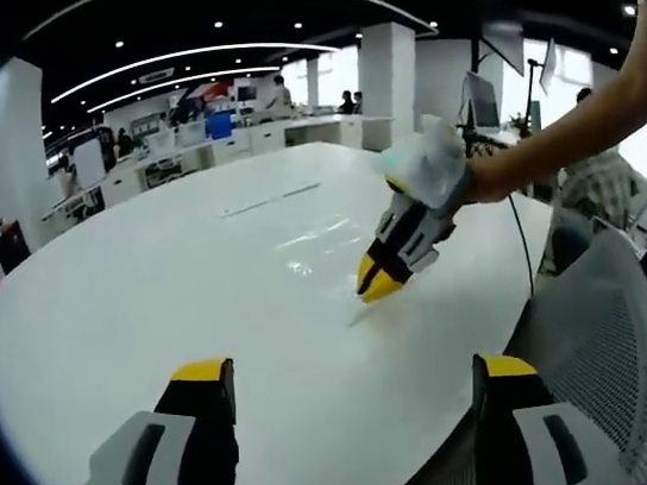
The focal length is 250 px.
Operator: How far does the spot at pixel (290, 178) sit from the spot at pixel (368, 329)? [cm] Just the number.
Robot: 59.9
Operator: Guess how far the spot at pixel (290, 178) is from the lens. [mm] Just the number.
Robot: 768
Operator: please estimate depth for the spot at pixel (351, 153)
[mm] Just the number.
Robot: 1028
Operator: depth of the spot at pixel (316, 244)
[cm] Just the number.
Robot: 43.2
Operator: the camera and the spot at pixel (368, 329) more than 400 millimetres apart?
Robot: Nope.
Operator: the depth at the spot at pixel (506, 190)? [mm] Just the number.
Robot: 211
